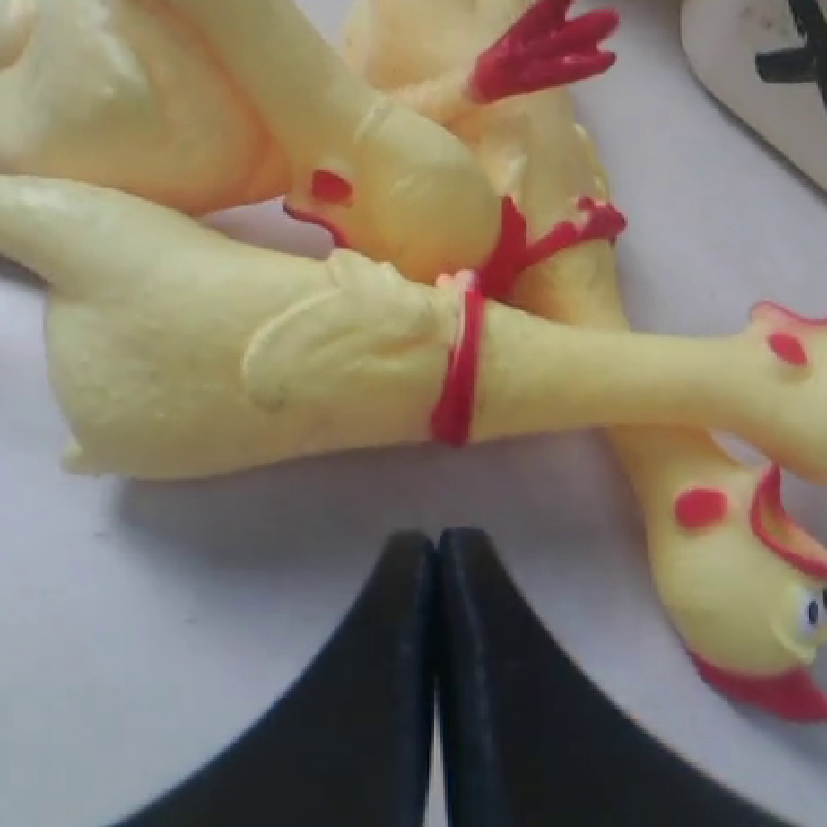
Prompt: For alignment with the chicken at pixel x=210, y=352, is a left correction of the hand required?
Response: yes

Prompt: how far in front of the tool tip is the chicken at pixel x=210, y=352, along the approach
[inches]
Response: 4.6

